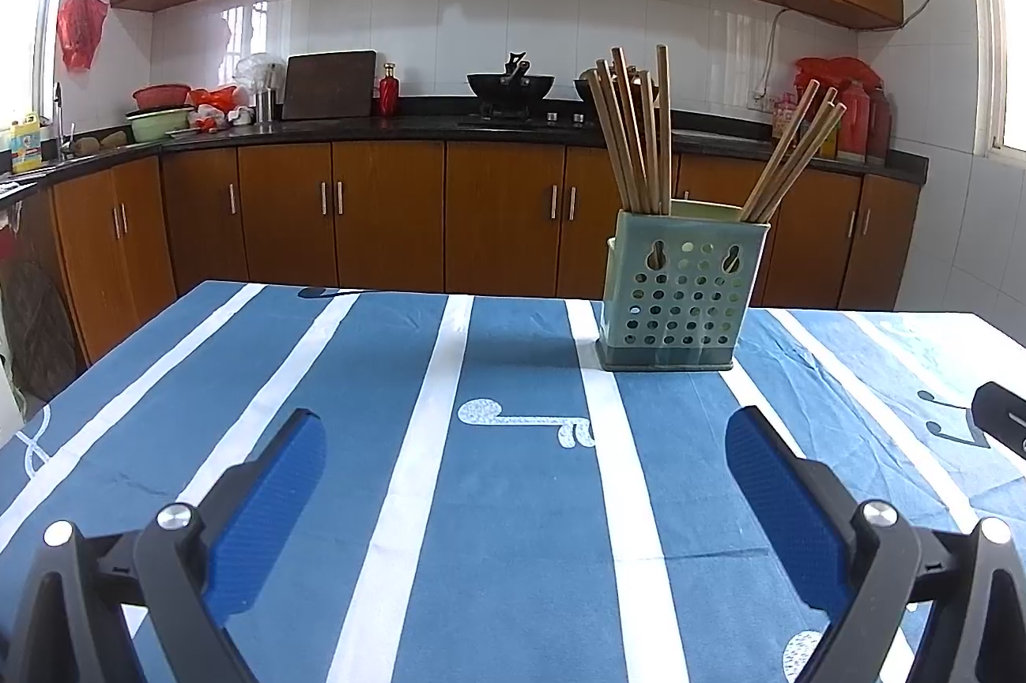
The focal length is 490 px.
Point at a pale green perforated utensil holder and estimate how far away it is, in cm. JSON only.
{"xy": [680, 272], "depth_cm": 38.9}
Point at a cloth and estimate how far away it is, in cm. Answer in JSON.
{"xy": [527, 572], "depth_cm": 21.9}
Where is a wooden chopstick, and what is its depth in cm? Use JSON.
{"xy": [760, 193], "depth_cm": 36.0}
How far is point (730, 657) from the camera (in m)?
0.162
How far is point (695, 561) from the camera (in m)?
0.224
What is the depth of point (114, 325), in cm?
120.9
